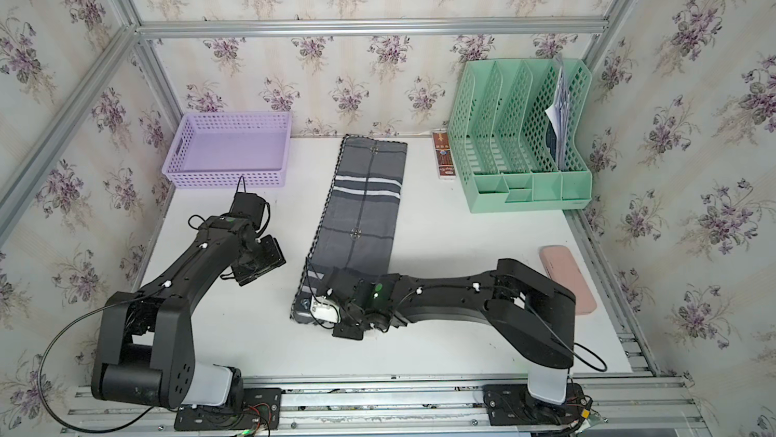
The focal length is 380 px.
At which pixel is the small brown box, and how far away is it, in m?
(447, 167), 1.144 m
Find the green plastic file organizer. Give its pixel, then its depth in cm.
(520, 132), 109.0 cm
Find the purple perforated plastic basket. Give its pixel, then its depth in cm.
(219, 145), 123.5 cm
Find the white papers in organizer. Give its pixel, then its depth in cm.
(557, 115), 93.8 cm
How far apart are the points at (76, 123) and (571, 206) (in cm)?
119.9
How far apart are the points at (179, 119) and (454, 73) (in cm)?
84.0
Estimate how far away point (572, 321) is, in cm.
48.9
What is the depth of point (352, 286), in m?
0.674
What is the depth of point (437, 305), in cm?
54.7
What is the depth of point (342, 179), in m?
1.124
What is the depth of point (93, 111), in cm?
84.3
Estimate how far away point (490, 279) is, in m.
0.508
